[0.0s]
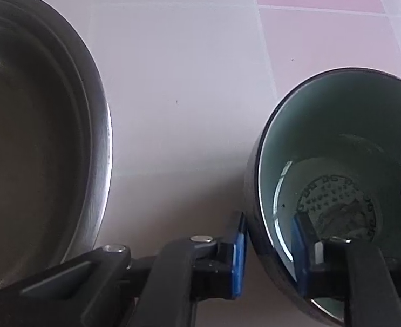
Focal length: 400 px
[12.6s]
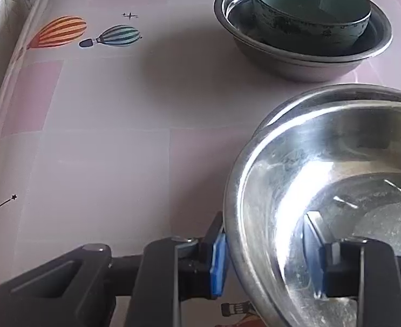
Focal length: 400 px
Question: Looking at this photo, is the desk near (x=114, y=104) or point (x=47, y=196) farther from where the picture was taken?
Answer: Of the desk near (x=114, y=104) and point (x=47, y=196), the one sitting further away is the desk near (x=114, y=104).

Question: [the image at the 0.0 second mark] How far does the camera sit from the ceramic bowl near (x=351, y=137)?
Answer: Relative to the camera, the ceramic bowl near (x=351, y=137) sits at a depth of 17.9 cm.

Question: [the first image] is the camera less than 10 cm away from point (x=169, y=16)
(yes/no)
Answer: No

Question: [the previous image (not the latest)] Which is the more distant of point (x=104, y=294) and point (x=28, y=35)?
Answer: Seen from the camera, of point (x=104, y=294) and point (x=28, y=35) the further one is point (x=28, y=35).

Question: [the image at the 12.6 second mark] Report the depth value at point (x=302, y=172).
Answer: Point (x=302, y=172) appears at a camera distance of 17.8 cm.

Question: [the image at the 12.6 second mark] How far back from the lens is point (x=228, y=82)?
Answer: The image puts point (x=228, y=82) at a depth of 35.1 cm.

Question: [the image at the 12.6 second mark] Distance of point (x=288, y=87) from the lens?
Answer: The z-distance from the camera to point (x=288, y=87) is 34.5 cm.

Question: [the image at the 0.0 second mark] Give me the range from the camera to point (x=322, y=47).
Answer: The image puts point (x=322, y=47) at a depth of 23.4 cm.

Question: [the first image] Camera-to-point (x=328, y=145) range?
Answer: The z-distance from the camera to point (x=328, y=145) is 18.2 cm.

